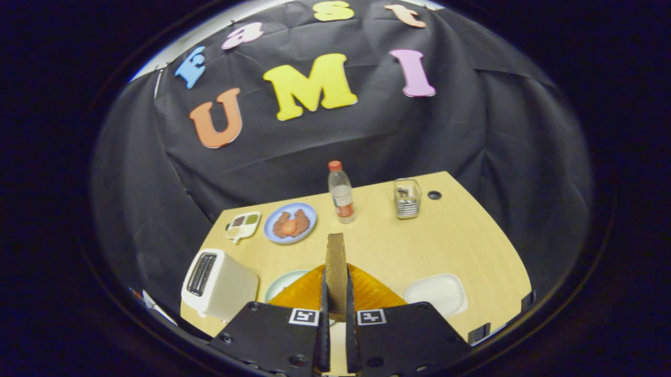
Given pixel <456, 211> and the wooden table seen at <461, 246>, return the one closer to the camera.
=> Out of pixel <456, 211> and the wooden table seen at <461, 246>, closest to the camera is the wooden table seen at <461, 246>.
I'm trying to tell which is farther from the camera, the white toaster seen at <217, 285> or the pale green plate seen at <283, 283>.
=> Measured from the camera, the farther of the white toaster seen at <217, 285> and the pale green plate seen at <283, 283> is the pale green plate.
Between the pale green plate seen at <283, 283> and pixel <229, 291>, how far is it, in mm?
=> The estimated distance from the pale green plate seen at <283, 283> to pixel <229, 291> is 154 mm.
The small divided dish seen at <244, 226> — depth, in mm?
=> The small divided dish seen at <244, 226> has a depth from the camera of 596 mm.
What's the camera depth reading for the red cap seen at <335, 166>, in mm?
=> Along the camera's viewing axis, the red cap seen at <335, 166> is 427 mm out.
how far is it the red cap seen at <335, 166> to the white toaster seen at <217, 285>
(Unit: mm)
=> The distance separating the red cap seen at <335, 166> and the white toaster seen at <217, 285> is roughly 438 mm.
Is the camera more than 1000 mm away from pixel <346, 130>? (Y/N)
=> N
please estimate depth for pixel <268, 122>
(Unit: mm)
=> From the lens, pixel <268, 122> is about 641 mm away.
